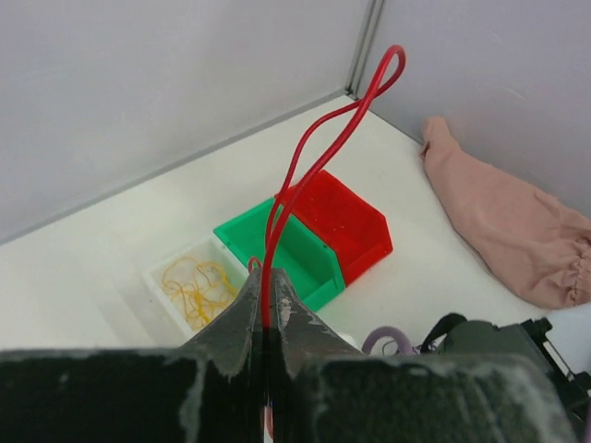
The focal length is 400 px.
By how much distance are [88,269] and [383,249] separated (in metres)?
0.473

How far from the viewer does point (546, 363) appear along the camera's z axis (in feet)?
0.909

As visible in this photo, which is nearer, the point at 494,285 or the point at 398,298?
the point at 398,298

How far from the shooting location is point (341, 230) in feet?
2.374

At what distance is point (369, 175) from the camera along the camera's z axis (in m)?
0.839

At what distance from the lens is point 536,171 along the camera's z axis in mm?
862

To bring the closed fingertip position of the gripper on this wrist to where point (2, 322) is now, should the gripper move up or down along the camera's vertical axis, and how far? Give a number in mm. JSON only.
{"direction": "down", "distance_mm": 122}

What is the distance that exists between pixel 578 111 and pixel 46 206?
3.161ft

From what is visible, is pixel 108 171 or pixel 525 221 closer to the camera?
pixel 108 171

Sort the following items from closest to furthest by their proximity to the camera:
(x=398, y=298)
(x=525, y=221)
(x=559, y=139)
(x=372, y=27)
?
(x=398, y=298)
(x=525, y=221)
(x=559, y=139)
(x=372, y=27)

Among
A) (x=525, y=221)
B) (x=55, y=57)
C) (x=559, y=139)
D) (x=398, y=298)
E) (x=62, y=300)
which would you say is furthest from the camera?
(x=559, y=139)

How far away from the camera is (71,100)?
1.865ft

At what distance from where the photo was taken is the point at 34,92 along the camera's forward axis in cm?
52.5

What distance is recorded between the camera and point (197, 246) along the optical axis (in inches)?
22.42

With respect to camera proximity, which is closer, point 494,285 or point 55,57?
point 55,57

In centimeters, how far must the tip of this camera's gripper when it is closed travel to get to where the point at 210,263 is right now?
45.1

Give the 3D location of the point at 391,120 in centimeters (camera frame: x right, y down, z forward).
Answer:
(24.8, -26.5, 106.2)

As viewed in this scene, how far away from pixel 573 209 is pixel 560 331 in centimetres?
55.2

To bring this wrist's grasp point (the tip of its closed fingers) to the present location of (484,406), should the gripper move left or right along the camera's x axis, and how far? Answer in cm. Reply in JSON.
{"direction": "right", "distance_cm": 2.5}

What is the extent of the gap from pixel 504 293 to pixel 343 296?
0.283 meters

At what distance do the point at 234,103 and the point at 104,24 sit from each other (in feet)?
1.022

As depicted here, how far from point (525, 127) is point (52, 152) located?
886 millimetres

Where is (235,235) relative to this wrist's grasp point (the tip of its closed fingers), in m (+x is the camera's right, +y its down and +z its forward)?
(-0.084, 0.003, 0.466)

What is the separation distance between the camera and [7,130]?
52.9cm

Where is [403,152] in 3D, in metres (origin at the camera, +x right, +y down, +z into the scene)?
(0.238, -0.154, 0.906)

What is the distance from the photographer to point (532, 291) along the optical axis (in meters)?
0.685

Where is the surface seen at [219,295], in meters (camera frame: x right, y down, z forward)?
(-0.115, 0.111, 0.590)
